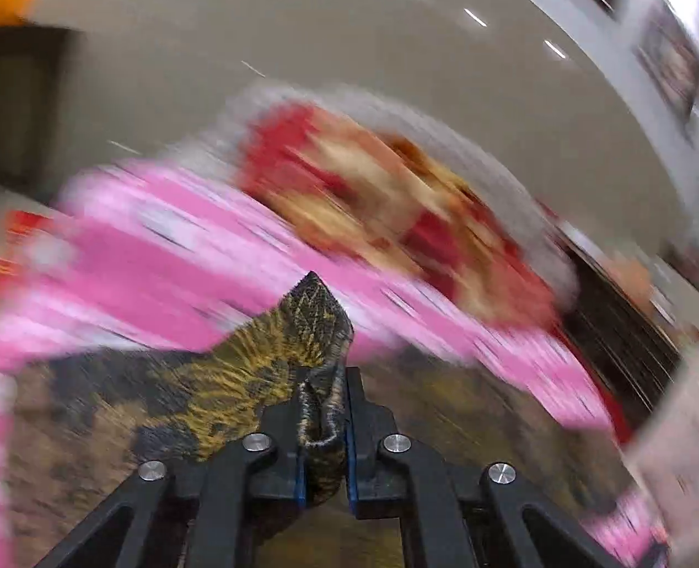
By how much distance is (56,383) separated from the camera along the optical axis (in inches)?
5.94

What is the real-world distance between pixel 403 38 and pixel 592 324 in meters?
1.307

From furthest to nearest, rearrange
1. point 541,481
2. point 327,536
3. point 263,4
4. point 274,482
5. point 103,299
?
point 263,4 → point 541,481 → point 103,299 → point 327,536 → point 274,482

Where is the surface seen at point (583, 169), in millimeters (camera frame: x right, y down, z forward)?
(1056, -511, 1203)

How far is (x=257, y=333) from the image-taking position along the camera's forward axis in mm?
159

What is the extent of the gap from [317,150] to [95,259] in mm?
502

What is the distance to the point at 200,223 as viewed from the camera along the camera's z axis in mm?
289

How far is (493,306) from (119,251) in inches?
34.70

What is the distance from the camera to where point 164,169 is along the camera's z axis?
35.2 centimetres

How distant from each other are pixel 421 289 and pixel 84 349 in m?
0.444

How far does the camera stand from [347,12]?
90.2cm

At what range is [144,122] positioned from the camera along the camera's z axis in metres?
1.053

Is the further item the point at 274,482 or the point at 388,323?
the point at 388,323

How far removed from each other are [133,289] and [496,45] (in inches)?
53.29

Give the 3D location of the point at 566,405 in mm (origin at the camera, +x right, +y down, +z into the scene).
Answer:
(390, 213, 489)

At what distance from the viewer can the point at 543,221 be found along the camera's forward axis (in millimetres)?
1059

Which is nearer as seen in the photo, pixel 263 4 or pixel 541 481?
pixel 541 481

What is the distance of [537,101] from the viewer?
41.59 inches

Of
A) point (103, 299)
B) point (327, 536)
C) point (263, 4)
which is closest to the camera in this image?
point (327, 536)

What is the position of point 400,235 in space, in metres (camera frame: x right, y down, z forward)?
(0.114, -0.107, 0.749)

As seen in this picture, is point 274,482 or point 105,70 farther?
point 105,70

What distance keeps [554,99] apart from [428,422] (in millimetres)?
1380

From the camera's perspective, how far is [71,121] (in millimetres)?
973
